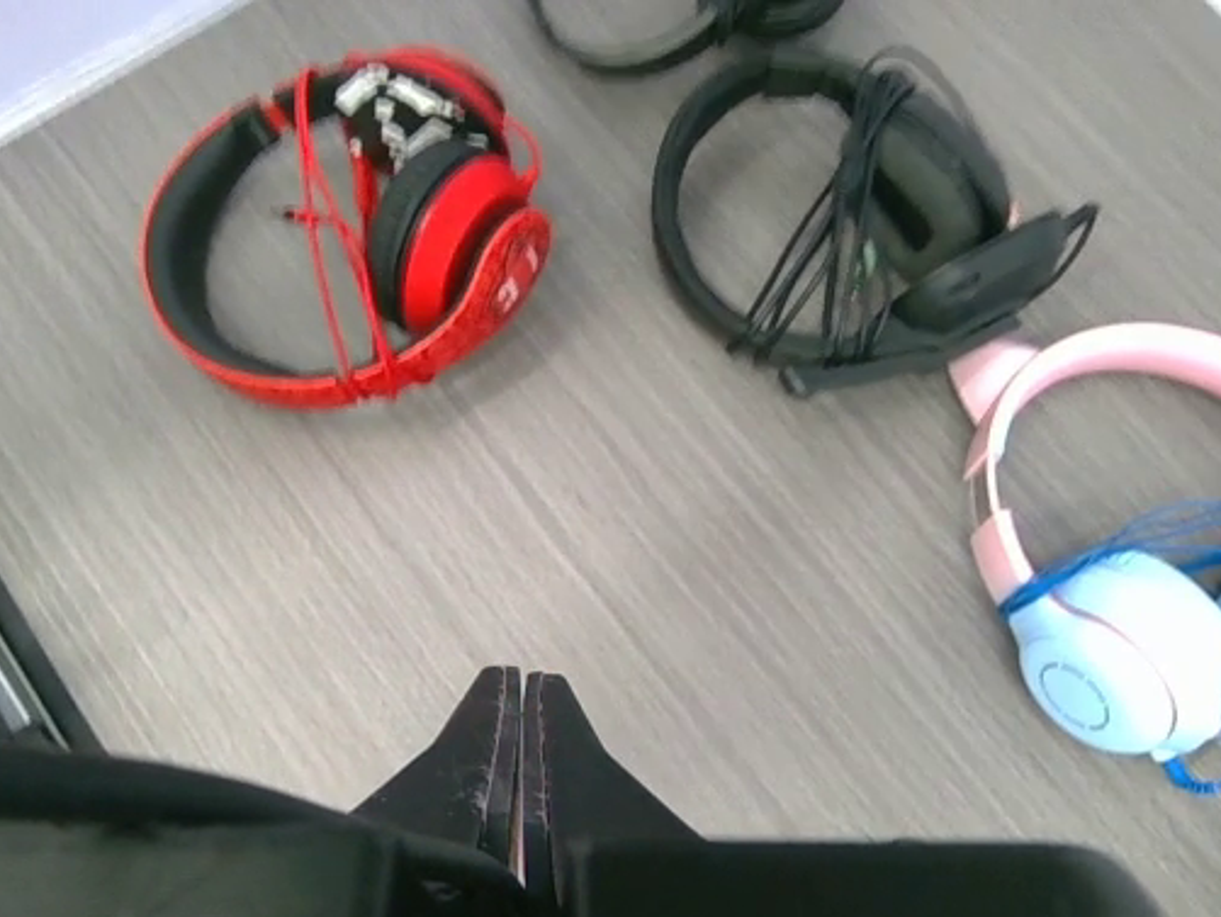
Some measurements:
Compared with the right side of the image, does the left side show less or more of the earcup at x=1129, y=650?
Answer: Less.
After releasing the earcup, which way in the camera image should the wrist move to get to the headphones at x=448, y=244, right or left?
Answer: Left.
True or false: the earcup is not smaller than the headphones in real life?
Answer: False.
Which should you avoid if you want the smaller object, the earcup or the headphones?
Answer: The headphones.
